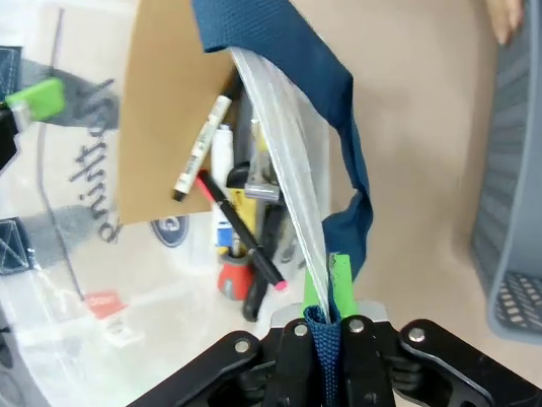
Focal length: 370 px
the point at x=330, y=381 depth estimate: 4 inches.
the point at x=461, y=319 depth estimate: 12 inches.
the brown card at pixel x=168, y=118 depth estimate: 9 inches.
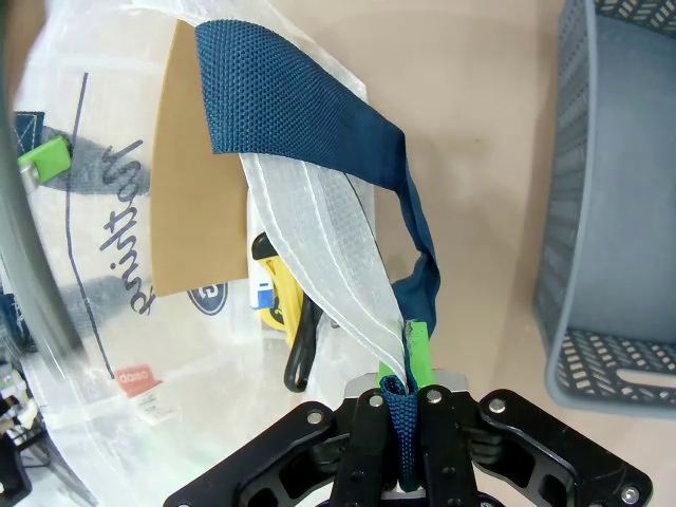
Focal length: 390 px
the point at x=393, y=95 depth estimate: 12 inches.
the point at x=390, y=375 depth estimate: 5 inches.
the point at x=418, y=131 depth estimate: 12 inches.
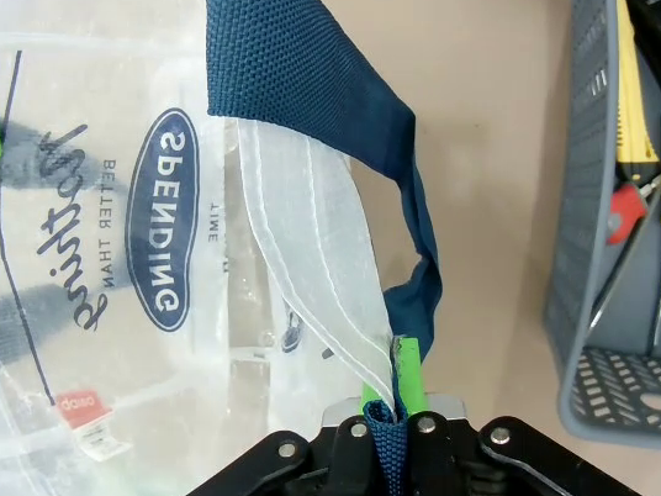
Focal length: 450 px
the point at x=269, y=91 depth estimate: 4 inches.
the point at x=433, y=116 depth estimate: 13 inches.
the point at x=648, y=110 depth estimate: 10 inches.
